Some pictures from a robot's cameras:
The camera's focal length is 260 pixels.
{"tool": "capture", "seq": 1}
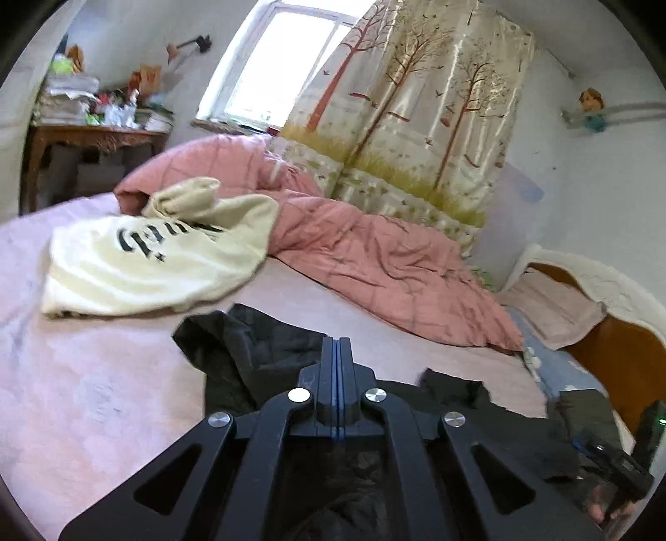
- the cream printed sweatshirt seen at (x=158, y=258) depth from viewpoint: 13.5 inches
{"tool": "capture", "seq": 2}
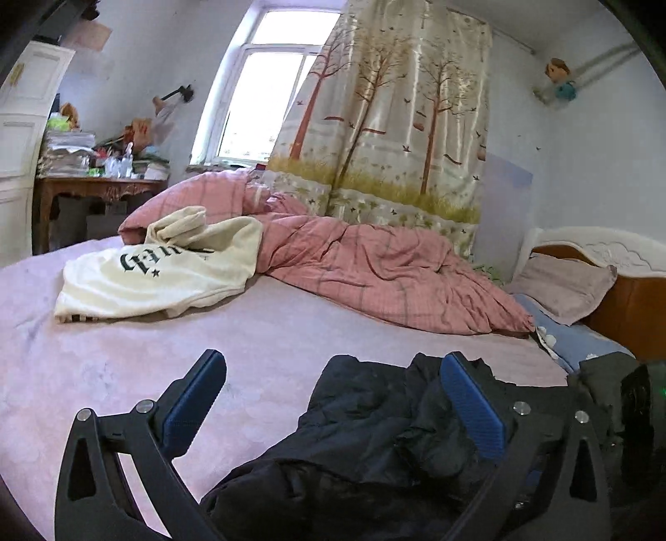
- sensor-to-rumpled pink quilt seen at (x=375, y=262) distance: 30.4 inches
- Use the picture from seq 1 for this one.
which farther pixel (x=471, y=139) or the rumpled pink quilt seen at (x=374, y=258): pixel (x=471, y=139)
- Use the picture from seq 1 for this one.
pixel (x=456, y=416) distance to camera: 2.6 inches
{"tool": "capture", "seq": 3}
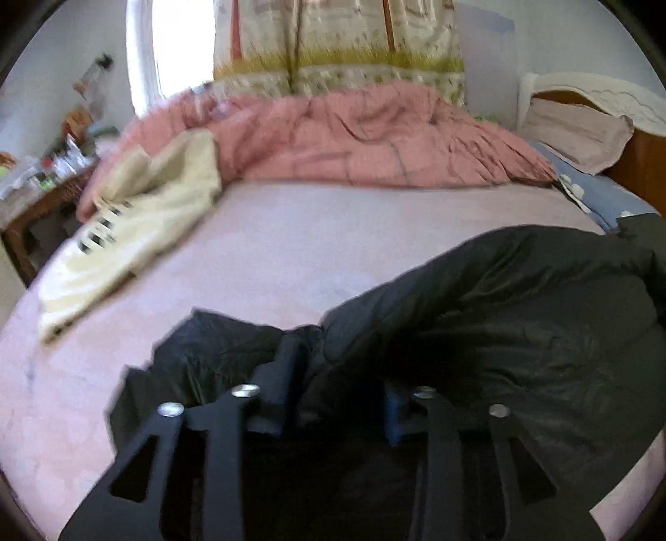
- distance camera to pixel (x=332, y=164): 19.5 inches
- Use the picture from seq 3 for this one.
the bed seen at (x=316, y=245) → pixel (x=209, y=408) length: 11.3 inches
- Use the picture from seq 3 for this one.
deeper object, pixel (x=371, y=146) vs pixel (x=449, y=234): pixel (x=371, y=146)
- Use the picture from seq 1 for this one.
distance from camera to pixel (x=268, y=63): 45.6 inches
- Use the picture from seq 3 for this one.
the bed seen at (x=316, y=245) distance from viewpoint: 13.5 inches
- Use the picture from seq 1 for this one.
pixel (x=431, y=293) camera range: 26.2 inches
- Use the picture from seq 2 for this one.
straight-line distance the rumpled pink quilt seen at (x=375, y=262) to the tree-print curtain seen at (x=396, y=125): 32.2 inches
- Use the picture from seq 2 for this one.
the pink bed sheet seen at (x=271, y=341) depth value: 16.1 inches
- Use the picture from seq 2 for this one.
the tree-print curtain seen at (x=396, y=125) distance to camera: 43.2 inches
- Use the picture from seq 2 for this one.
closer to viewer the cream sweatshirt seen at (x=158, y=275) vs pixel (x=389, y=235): the cream sweatshirt seen at (x=158, y=275)
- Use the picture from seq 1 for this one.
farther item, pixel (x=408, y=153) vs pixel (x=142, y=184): pixel (x=408, y=153)
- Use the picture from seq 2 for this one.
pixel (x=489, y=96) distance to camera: 42.8 inches
